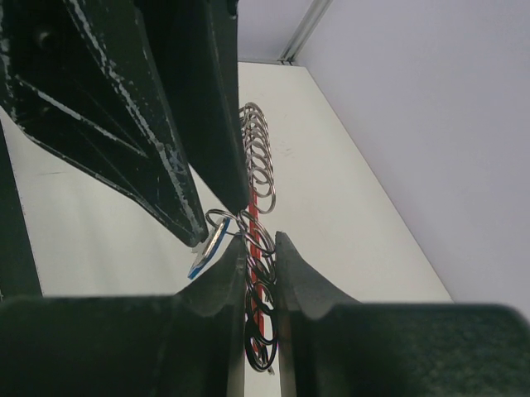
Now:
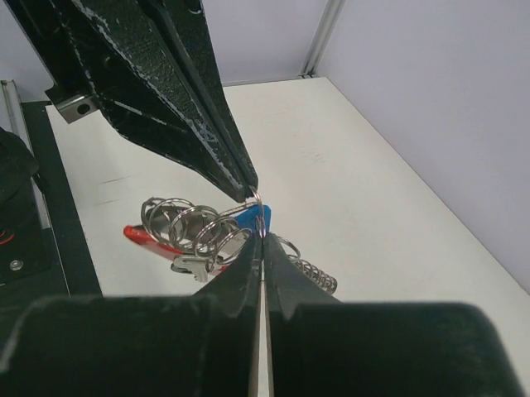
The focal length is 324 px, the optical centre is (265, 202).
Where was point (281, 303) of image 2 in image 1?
on the gripper
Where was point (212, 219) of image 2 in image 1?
moved
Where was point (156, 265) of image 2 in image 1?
[106, 252]
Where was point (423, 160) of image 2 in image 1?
[387, 170]
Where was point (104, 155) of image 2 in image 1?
hidden
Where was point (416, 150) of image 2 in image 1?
[381, 159]
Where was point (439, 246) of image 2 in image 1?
[389, 256]
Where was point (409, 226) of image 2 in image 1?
[365, 233]
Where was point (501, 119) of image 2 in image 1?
[464, 145]
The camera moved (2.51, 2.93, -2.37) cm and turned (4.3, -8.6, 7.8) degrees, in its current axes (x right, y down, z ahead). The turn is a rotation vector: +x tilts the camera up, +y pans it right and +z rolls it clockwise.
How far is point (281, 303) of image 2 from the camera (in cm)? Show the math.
In image 1: it moves with the camera, so can't triangulate
Depth ≈ 7.2 cm
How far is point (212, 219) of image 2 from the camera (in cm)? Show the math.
In image 1: it moved, so can't triangulate
Depth ≈ 13.9 cm
